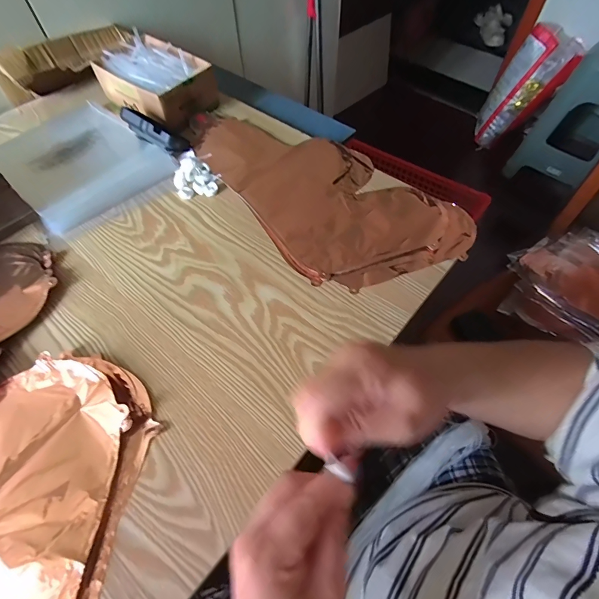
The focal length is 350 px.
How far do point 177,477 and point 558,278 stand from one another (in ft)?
2.59

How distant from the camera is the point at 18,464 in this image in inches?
13.15

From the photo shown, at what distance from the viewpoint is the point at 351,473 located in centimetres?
23.1

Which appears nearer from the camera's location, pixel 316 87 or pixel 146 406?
pixel 146 406

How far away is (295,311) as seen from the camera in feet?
1.40

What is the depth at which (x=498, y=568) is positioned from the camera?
0.26 meters

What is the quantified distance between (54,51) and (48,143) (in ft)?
0.72

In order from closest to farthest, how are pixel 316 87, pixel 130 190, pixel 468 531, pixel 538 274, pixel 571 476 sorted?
pixel 571 476
pixel 468 531
pixel 130 190
pixel 538 274
pixel 316 87

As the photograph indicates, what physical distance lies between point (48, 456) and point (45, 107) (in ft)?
2.20

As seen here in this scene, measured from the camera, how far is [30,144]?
23.39 inches

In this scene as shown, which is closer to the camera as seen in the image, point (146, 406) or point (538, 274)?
point (146, 406)

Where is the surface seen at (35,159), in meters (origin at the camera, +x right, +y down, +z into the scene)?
(-0.423, -0.225, 0.567)

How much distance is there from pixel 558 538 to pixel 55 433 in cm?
43.2

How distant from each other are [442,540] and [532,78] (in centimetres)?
236.0

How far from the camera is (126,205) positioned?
53.7 centimetres

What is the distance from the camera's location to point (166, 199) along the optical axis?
53.7 centimetres

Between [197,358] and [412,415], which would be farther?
[197,358]

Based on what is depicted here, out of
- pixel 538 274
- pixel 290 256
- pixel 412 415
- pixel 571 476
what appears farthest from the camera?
pixel 538 274

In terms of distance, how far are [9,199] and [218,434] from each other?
45.3 centimetres

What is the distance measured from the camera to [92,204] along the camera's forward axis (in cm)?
53.3

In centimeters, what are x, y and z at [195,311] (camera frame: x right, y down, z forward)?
(-12.7, 1.4, 43.1)

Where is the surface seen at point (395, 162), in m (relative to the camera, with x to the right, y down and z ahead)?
(0.270, -0.384, 0.995)

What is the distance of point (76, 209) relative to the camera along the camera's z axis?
52.6 cm
